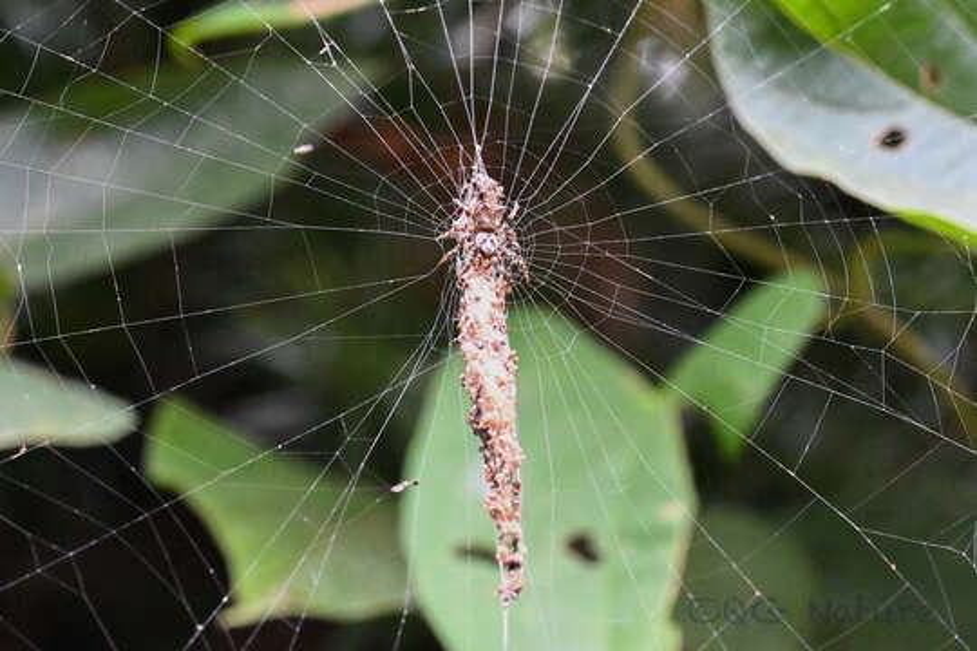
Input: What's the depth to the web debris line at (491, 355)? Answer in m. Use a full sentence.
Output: Looking through the camera, the web debris line at (491, 355) is about 0.118 metres away.
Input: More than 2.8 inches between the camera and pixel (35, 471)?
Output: Yep
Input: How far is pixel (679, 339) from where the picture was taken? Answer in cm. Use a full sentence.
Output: The camera sees pixel (679, 339) at a depth of 14.1 centimetres.
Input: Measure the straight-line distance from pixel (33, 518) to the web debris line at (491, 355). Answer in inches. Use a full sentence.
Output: Measured in 3D, the distance from pixel (33, 518) to the web debris line at (491, 355) is 1.9 inches.
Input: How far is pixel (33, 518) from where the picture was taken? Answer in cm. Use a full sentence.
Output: Measured from the camera, pixel (33, 518) is 13.7 centimetres away.
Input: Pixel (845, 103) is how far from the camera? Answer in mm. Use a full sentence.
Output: Measured from the camera, pixel (845, 103) is 118 millimetres away.
